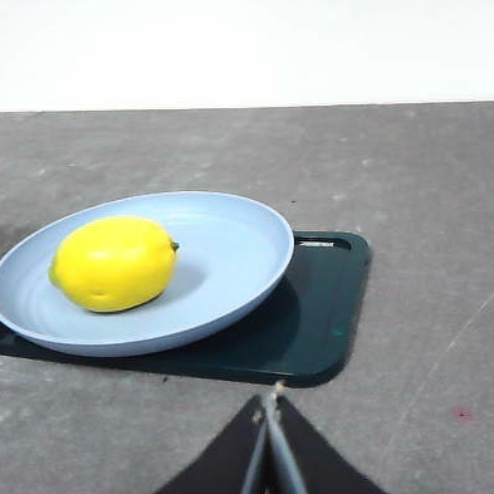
1. If the camera rolled a half turn around its lens axis, which side of the image would the lemon near (113, 264) be on, right or left? Return JSON.
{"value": "right"}
2. Would lifting the lemon near (113, 264) straight up in the picture leave it on the left side of the image? Return JSON.
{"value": "yes"}
